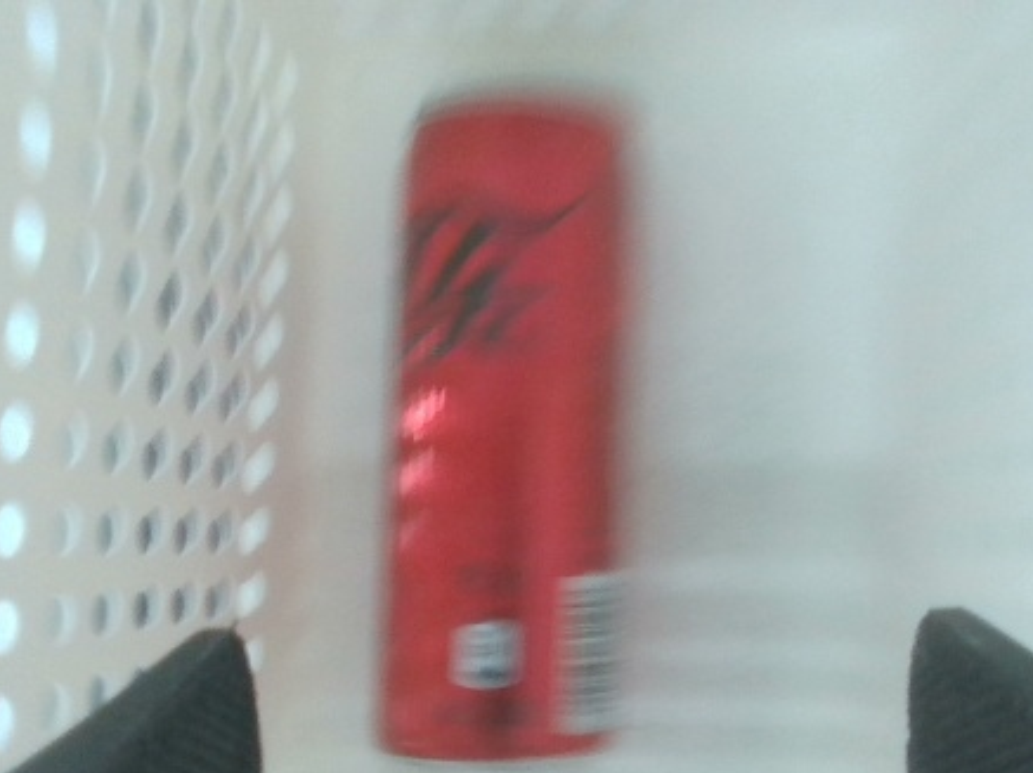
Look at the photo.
<question>Set the gripper width for the red can: how wide is it in centimeters?</question>
<answer>4.4</answer>
<question>what length is the red can
I need it in centimeters.</question>
<answer>12.7</answer>
